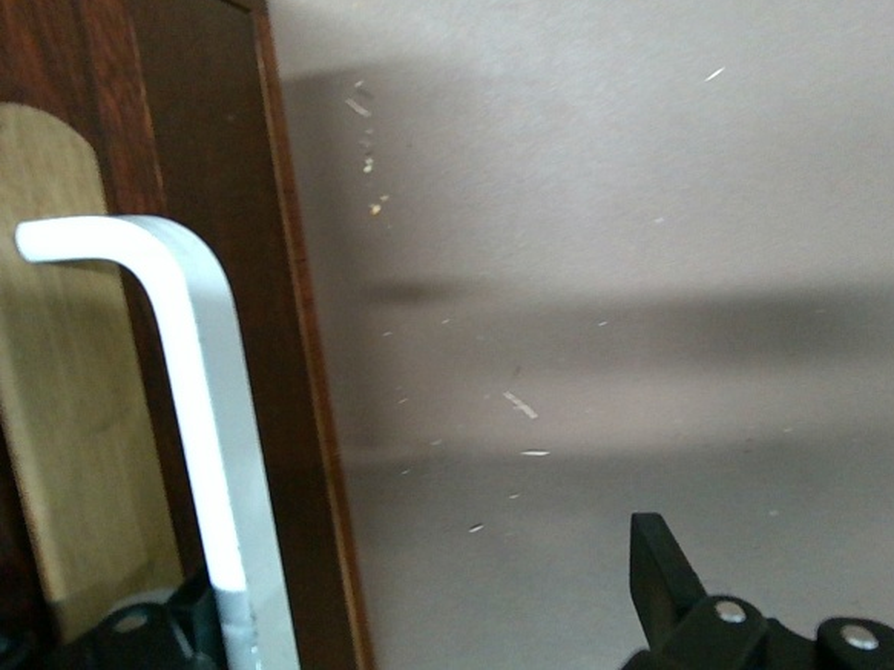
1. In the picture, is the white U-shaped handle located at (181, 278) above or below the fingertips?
In the picture, the white U-shaped handle located at (181, 278) is above the fingertips.
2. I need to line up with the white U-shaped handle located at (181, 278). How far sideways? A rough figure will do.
It's 5 cm to the left.
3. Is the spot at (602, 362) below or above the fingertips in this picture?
The spot at (602, 362) appears above the fingertips in the picture.
